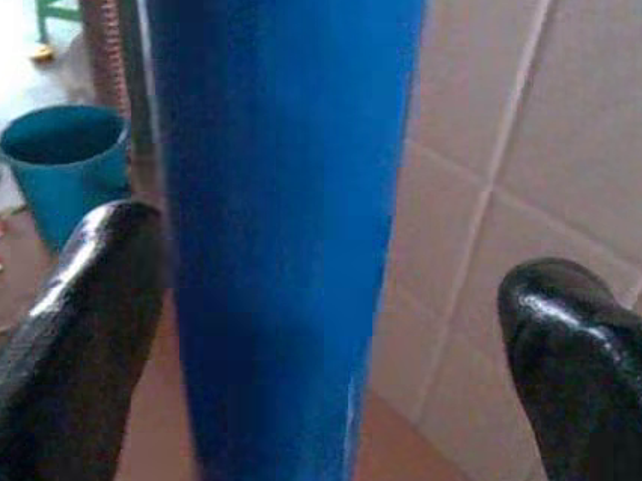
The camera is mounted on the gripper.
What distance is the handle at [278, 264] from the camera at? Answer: Somewhere near 7.0 cm.
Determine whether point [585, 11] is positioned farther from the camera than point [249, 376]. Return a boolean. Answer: true
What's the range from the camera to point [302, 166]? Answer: 6.5 cm from the camera.
